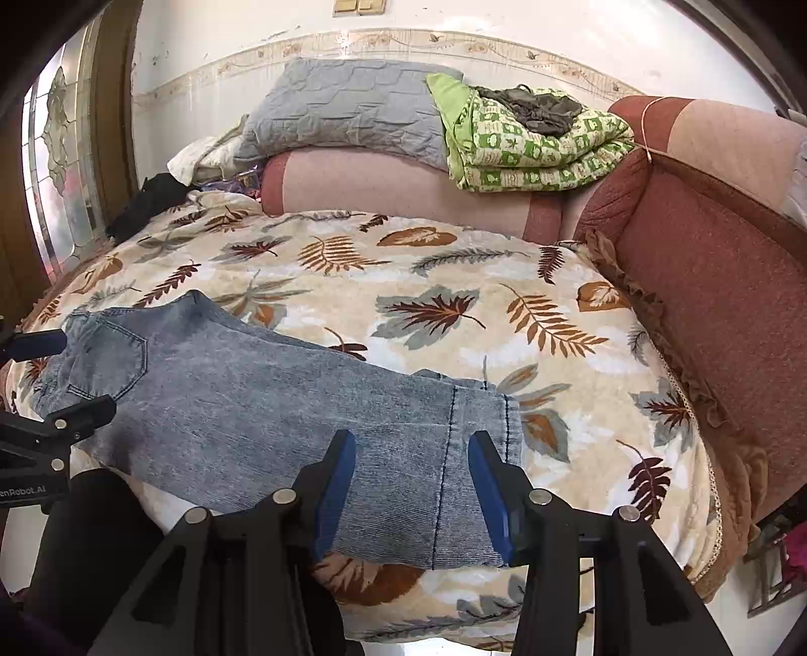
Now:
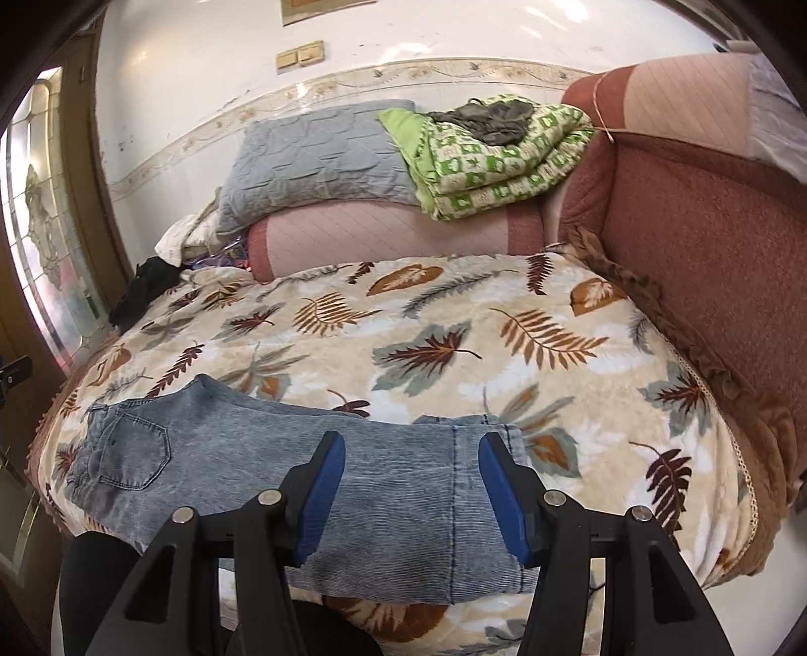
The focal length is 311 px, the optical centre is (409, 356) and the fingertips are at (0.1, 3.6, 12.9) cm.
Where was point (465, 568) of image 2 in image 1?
[449, 533]
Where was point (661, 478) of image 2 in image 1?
[642, 481]
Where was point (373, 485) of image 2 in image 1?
[365, 430]
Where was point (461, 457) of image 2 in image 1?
[458, 417]
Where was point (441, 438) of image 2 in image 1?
[440, 395]
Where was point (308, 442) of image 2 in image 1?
[300, 374]
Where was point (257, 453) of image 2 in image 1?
[242, 378]
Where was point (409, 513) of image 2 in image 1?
[399, 466]
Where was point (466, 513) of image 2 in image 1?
[457, 475]
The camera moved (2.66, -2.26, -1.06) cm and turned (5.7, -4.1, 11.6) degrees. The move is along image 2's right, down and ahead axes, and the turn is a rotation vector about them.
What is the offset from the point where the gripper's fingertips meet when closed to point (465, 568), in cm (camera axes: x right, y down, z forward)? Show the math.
Match in image 1: (449, 533)
Lens distortion: significant, but it mostly cancels in the depth
Without the rotation = (449, 533) rotated by (-5.7, 4.1, -11.6) degrees = (516, 565)
Shift in x = 516 - 465 = 51 px
Pixels from centre = 516 - 409 = 107 px
Depth = (focal length · move right - pixels from centre · move ahead) / shift = (311 · 2.66 - 107 · (-1.06)) / 51 = (827.26 - (-113.42)) / 51 = 940.68 / 51 = 18.4 cm
Right of the camera ≈ 4.1 cm
Down from the camera ≈ 15.4 cm
Offset = (right, down, depth) - fingertips = (4.1, 15.4, 18.4) - (0.1, 3.6, 12.9) = (4.0, 11.8, 5.5) cm
Between the fingers? no
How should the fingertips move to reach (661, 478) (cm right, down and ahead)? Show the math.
Match in image 1: (642, 481)
Lens distortion: significant, but it mostly cancels in the depth
Without the rotation = (642, 481) rotated by (-5.7, 4.1, -11.6) degrees = (716, 470)
Shift in x = 716 - 661 = 55 px
Pixels from centre = 716 - 409 = 307 px
Depth = (focal length · move right - pixels from centre · move ahead) / shift = (311 · 2.66 - 307 · (-1.06)) / 55 = (827.26 - (-325.42)) / 55 = 1152.68 / 55 = 21.0 cm
Right of the camera ≈ 24.6 cm
Down from the camera ≈ 11.9 cm
Offset = (right, down, depth) - fingertips = (24.6, 11.9, 21.0) - (0.1, 3.6, 12.9) = (24.5, 8.3, 8.1) cm
Between the fingers? no
